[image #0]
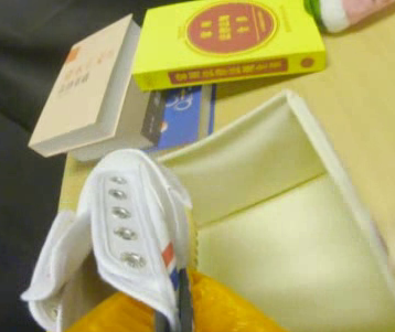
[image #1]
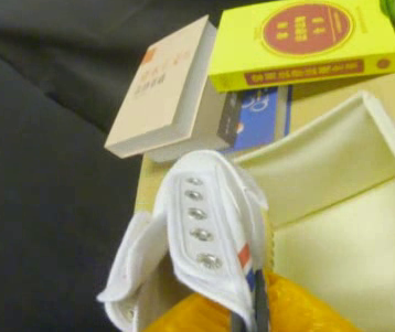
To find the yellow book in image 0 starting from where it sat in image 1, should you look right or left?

left

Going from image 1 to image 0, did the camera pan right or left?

right

